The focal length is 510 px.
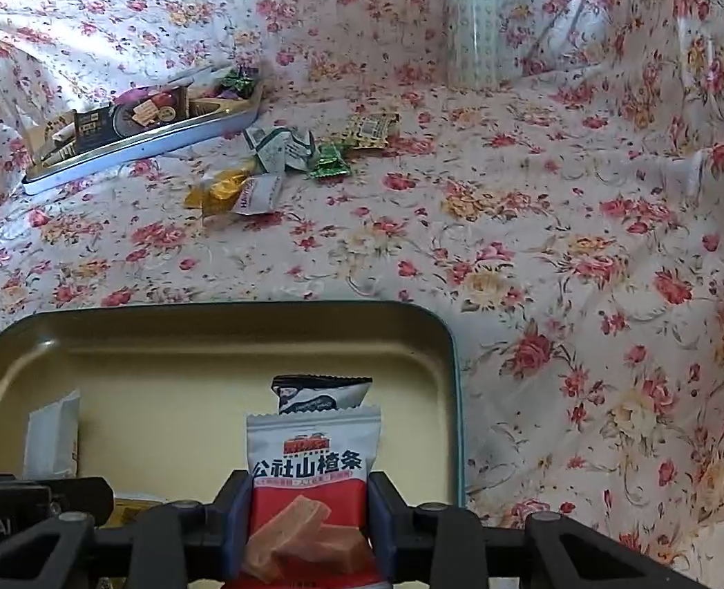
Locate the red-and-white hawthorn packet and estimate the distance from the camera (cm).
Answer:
(311, 492), 11.4 cm

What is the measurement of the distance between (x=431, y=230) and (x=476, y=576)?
0.290 metres

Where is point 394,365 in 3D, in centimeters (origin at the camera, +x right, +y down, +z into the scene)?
(1.8, 3.8, 27.8)

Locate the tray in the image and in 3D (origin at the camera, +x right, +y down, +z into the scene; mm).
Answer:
[436, 347], at (40, 27, 271)

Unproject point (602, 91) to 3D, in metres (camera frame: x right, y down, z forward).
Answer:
(0.247, -0.211, 0.457)

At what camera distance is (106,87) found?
63.7cm

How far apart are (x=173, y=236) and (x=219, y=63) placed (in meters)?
0.398

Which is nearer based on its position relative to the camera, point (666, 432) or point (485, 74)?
point (666, 432)

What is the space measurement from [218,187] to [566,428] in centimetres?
29.7

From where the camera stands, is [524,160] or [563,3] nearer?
[524,160]

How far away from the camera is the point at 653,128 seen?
377 millimetres

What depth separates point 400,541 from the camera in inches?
3.41

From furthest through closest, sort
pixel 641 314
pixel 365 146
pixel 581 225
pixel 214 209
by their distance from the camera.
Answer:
pixel 365 146 > pixel 214 209 > pixel 581 225 > pixel 641 314

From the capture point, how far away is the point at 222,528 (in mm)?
88

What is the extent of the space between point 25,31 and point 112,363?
1.944 ft

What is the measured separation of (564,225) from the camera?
0.333m

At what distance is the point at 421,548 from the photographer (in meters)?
0.085

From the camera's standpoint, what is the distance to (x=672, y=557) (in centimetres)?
20.8

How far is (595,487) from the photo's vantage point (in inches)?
9.59
